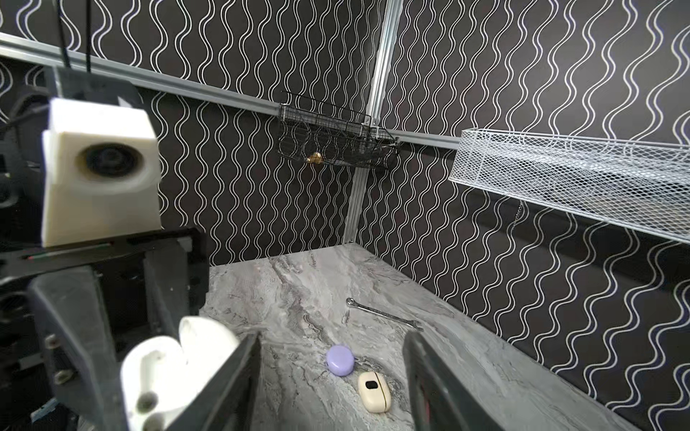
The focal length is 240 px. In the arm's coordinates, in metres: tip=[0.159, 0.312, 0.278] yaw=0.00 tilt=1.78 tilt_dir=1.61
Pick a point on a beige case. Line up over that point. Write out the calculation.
Beige case: pixel (375, 392)
Going straight down, the gripper lands: below the picture
Offset right in the picture ≈ 0.111 m
Offset up in the picture ≈ 0.201 m
Picture right, in the arm's axes = (cos(yaw), sin(yaw)) = (cos(0.00), sin(0.00)) = (1.000, 0.000)
Picture up, in the arm's axes = (-sin(yaw), cos(yaw)) = (0.000, 1.000)
Move = offset right × picture right + offset up × picture up = 0.111 × (1.000, 0.000) + 0.201 × (0.000, 1.000) = (0.111, 0.201) m
Target = tip + move = (0.159, 0.312) + (0.111, 0.201) = (0.270, 0.513) m
Length of the move = √(0.111² + 0.201²) = 0.230 m
Lined up before the move (within 0.02 m)? 0.230 ≥ 0.02, so no
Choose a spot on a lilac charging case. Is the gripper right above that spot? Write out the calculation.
Lilac charging case: pixel (339, 355)
Going straight down, the gripper lands: below the picture
Offset right in the picture ≈ 0.060 m
Offset up in the picture ≈ 0.259 m
Picture right, in the arm's axes = (cos(yaw), sin(yaw)) = (cos(0.00), sin(0.00)) = (1.000, 0.000)
Picture up, in the arm's axes = (-sin(yaw), cos(yaw)) = (0.000, 1.000)
Move = offset right × picture right + offset up × picture up = 0.060 × (1.000, 0.000) + 0.259 × (0.000, 1.000) = (0.060, 0.259) m
Target = tip + move = (0.159, 0.312) + (0.060, 0.259) = (0.219, 0.571) m
Length of the move = √(0.060² + 0.259²) = 0.266 m
Lined up (within 0.02 m)? 0.266 ≥ 0.02, so no
